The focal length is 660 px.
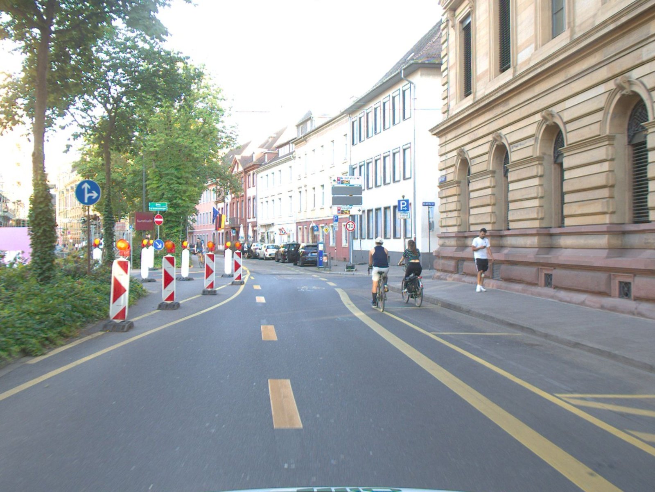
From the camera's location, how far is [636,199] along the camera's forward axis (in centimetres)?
1416

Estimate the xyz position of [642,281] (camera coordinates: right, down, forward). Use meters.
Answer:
(6.04, 0.64, 12.82)

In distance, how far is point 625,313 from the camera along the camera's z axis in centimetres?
1301

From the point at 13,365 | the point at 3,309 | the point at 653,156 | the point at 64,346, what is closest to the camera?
the point at 13,365

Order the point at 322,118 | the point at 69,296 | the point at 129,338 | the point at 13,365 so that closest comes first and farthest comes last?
1. the point at 13,365
2. the point at 129,338
3. the point at 69,296
4. the point at 322,118

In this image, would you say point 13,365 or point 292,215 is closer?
point 13,365

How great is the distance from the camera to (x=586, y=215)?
50.2ft

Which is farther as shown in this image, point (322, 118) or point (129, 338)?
point (322, 118)

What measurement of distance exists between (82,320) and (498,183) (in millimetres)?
14193

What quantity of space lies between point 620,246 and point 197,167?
38.0 meters

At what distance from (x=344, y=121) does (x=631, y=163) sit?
40.8 metres

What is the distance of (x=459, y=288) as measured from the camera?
2052 cm

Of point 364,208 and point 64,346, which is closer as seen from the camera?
point 64,346

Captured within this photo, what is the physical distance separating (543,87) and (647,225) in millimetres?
5860

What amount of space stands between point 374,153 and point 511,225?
27.7 metres

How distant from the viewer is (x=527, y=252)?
1794 cm

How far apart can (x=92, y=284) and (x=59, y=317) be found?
486 cm

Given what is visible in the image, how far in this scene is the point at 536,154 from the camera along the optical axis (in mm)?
17707

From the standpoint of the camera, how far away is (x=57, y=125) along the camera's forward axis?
19667 millimetres

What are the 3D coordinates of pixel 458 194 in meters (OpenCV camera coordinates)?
(4.84, -1.80, 24.52)

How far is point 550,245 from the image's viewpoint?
58.1 feet

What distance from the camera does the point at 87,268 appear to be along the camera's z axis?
17.2 metres

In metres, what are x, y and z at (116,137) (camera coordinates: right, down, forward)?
(-6.22, -3.04, 19.36)
